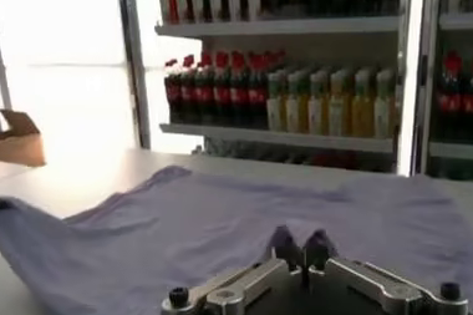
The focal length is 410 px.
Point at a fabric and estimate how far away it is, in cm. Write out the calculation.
Pixel: (100, 262)
Endpoints: (19, 277), (456, 211)
Size in pixels = √((456 − 19)² + (277 − 211)²) = 442 px
Physical size ≈ 55.5 cm
Depth = focal length × physical size ÷ size in pixels = 410 × 55.5 ÷ 442 = 51.5 cm
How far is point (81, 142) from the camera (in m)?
2.73
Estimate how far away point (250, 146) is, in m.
1.67
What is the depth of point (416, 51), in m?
1.06
